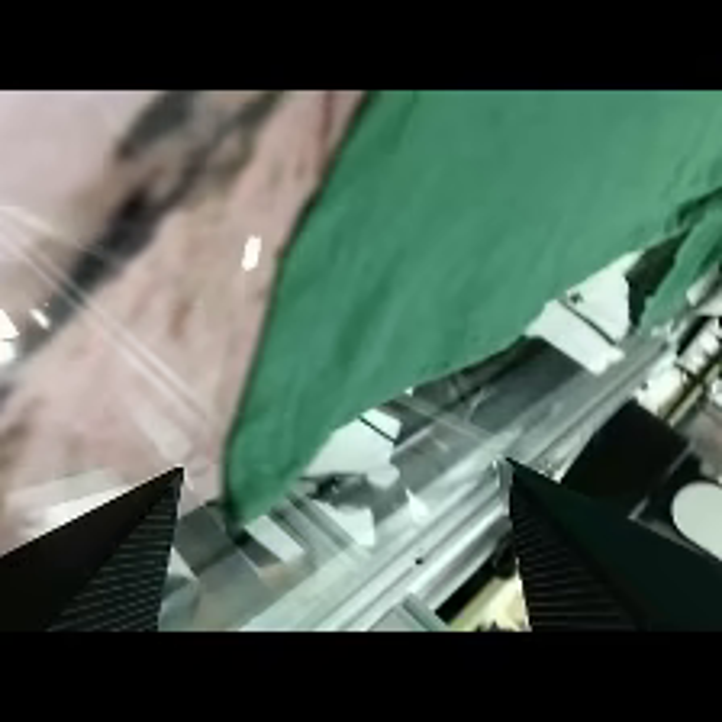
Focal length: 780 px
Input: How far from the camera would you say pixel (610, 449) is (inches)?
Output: 27.6 in.
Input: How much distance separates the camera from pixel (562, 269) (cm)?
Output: 37.1 cm.
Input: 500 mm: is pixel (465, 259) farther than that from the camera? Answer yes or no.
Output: No.
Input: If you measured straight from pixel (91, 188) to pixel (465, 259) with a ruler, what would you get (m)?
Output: 0.177 m.
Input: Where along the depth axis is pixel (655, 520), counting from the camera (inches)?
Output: 26.9 in.
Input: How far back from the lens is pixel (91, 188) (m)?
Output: 0.151 m.
